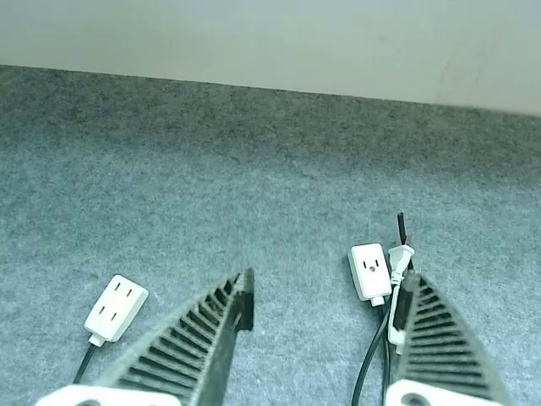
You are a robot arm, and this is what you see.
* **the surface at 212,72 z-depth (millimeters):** 441
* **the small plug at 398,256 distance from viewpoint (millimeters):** 361
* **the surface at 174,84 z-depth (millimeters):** 449
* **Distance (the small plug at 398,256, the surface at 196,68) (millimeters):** 301
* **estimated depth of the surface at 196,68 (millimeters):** 438
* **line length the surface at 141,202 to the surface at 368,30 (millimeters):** 287
